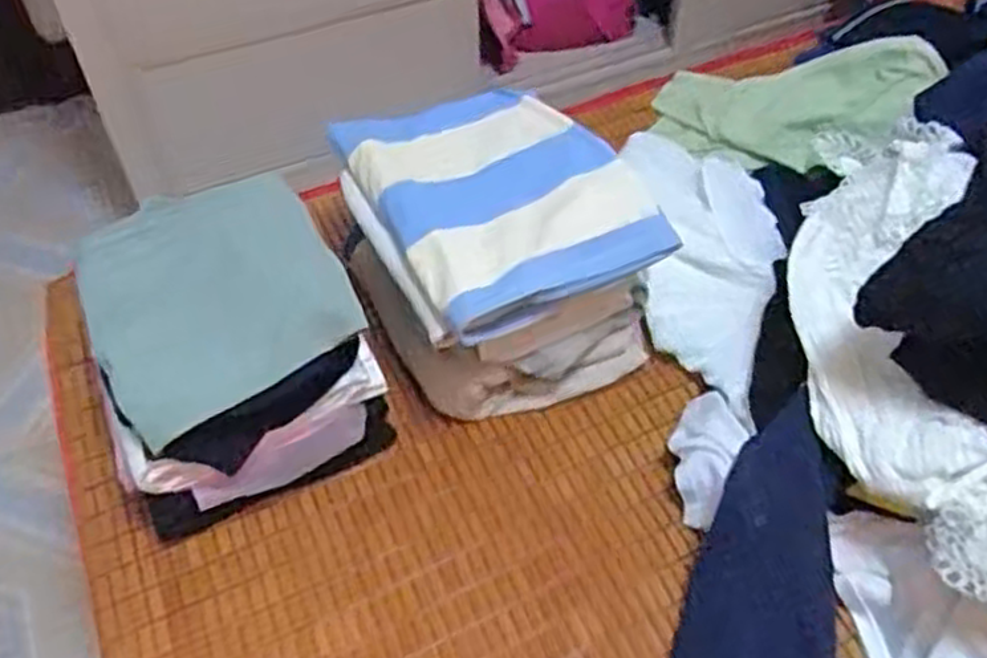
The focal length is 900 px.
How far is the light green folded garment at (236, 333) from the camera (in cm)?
87.7
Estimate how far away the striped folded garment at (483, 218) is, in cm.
94.0
